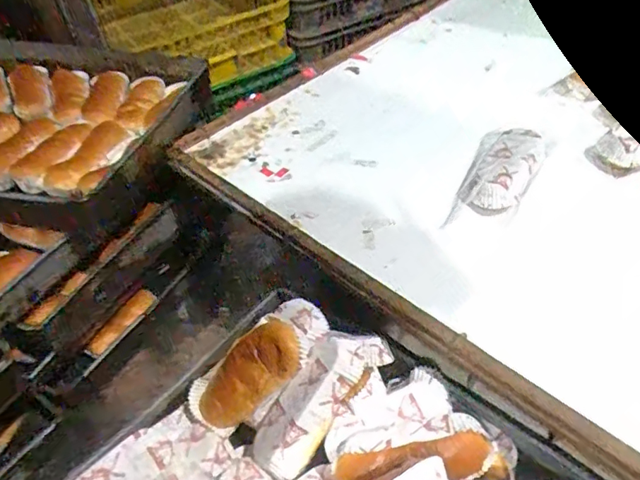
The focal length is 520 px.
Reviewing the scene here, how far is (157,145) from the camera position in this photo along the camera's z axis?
74.3cm

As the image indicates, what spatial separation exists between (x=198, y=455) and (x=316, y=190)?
1.133ft

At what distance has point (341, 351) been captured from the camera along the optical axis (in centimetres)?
50.9

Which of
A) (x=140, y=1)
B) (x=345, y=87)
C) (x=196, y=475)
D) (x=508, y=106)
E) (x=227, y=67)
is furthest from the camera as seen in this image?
(x=140, y=1)

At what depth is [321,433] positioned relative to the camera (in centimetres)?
49.7

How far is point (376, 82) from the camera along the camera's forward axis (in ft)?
2.813

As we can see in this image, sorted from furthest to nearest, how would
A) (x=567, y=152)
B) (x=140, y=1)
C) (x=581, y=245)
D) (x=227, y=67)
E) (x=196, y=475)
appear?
1. (x=140, y=1)
2. (x=227, y=67)
3. (x=567, y=152)
4. (x=581, y=245)
5. (x=196, y=475)

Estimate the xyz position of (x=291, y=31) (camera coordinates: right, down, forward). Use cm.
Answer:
(-6.9, -50.0, 124.4)

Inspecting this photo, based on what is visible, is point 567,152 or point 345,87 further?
point 345,87

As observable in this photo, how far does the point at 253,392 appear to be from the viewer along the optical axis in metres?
0.524

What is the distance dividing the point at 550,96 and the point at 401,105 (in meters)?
0.235

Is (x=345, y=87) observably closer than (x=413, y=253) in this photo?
No

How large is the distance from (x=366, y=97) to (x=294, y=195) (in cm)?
24.9

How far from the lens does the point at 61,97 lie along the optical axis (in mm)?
888

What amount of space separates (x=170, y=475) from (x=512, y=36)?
89.0 centimetres

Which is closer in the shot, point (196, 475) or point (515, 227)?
point (196, 475)

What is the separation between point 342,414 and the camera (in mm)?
528

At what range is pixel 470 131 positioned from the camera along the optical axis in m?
0.742

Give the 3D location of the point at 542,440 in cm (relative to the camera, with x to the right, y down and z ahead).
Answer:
(23.6, 21.2, 54.9)

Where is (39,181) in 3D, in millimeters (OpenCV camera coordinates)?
(-393, -83, 727)

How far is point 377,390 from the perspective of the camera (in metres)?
0.529

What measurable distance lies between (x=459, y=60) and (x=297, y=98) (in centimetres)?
29.8

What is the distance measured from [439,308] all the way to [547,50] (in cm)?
57.3
